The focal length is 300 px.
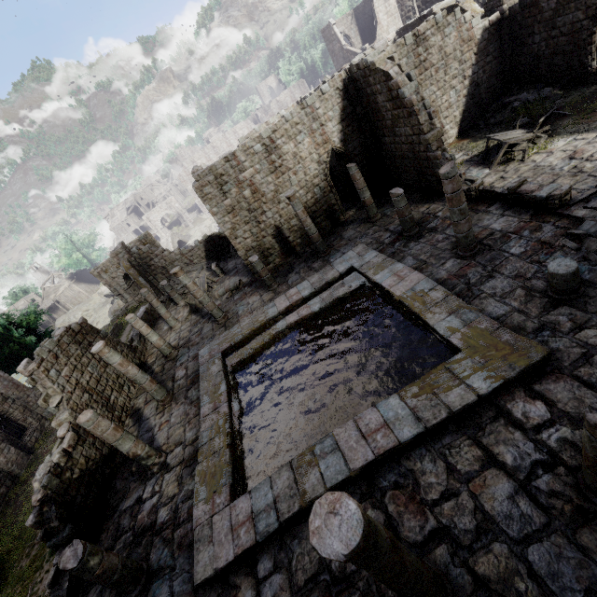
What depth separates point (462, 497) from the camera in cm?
585

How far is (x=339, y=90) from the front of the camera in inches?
643

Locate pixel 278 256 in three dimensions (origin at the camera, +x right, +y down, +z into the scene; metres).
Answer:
(-1.30, -2.70, 19.39)

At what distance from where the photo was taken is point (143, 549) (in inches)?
346

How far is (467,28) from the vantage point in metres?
16.7

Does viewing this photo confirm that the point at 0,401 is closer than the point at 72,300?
Yes

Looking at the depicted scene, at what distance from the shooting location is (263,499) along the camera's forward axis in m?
7.63

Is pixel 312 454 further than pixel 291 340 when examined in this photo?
No

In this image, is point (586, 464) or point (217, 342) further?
point (217, 342)

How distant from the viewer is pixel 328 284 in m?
14.1

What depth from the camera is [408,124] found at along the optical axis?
45.8ft

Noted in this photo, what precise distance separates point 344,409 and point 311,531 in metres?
6.13

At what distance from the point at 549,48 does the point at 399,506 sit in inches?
904

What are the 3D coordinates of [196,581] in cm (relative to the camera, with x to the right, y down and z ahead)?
(-242, 669, 706)

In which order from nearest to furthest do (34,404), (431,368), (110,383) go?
(431,368) < (110,383) < (34,404)

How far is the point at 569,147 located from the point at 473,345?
1133cm

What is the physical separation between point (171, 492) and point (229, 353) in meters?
5.97

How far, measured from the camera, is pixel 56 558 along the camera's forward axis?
364 inches

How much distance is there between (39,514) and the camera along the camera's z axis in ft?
31.1

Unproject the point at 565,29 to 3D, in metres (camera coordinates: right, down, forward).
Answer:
(13.28, -13.37, 14.83)

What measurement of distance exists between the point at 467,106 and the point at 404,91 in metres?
8.91

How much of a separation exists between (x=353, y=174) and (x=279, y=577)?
51.5 feet

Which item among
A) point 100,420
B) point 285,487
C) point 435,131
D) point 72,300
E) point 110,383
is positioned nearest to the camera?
point 285,487
